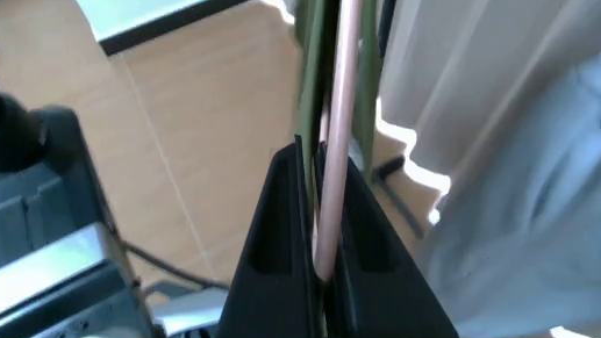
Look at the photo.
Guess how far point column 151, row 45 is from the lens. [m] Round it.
The depth is 1.65 m.

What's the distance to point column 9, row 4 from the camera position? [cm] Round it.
Point column 9, row 4 sits about 187 cm away.

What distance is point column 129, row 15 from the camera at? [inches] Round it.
64 in.

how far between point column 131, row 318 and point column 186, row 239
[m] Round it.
Looks like 0.83 m.

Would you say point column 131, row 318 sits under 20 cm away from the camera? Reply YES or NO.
NO.

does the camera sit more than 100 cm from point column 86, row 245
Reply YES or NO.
NO.

